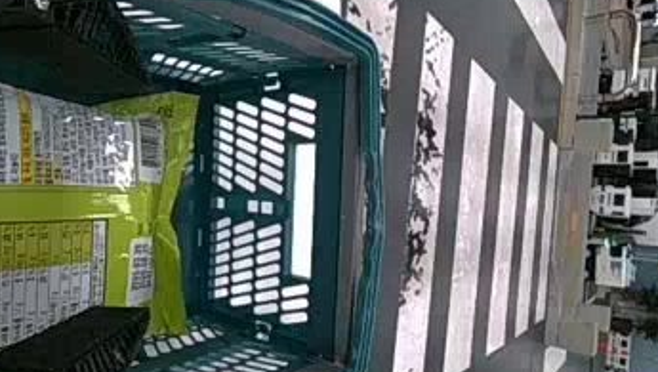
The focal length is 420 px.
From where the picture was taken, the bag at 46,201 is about 7.5 inches away.
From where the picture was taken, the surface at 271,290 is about 11.0 inches away.
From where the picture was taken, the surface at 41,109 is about 7.5 inches away.
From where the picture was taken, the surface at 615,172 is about 303.6 inches away.
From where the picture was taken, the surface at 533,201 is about 181.6 inches away.
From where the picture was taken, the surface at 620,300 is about 468.2 inches away.
